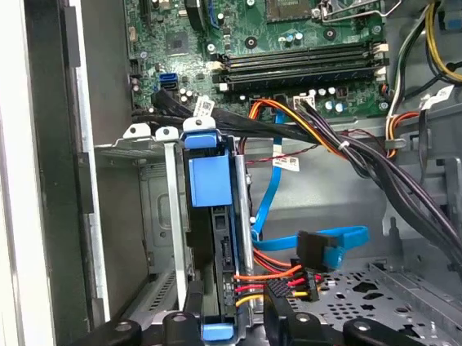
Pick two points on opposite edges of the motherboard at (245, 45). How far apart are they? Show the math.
Physical size ~ 23.7 cm
Opposite edges: (129, 45), (384, 45)
Size in pixels = 384 - 129 = 255 px
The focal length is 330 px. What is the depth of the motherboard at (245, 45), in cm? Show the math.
Depth = focal length * physical size / size in pixels = 330 * 23.7 / 255 = 30.7 cm
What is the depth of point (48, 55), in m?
0.162
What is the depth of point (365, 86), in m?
0.306
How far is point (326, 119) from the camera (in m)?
0.308
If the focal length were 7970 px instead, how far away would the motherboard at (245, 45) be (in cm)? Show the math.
Depth = focal length * physical size / size in pixels = 7970 * 23.7 / 255 = 740.7 cm
